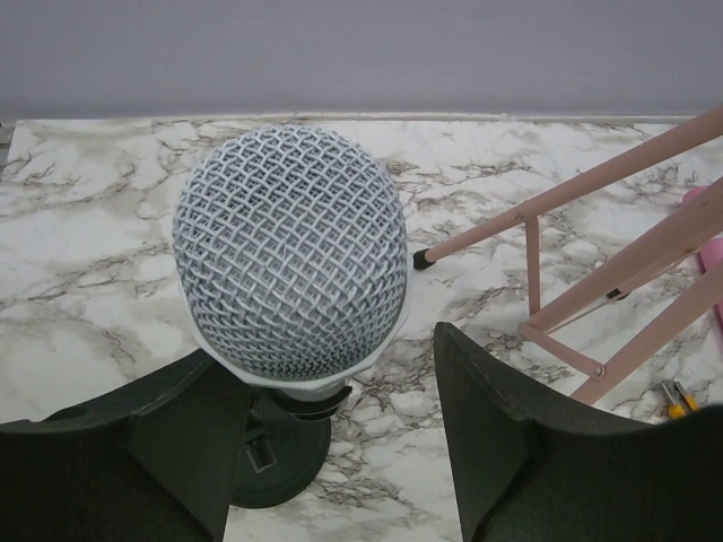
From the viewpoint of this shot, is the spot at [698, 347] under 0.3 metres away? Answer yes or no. No
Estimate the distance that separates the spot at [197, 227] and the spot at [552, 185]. 53.1 centimetres
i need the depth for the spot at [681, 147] 21.8 centimetres
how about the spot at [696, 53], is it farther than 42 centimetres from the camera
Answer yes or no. Yes
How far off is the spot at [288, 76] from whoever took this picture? 49.1 centimetres
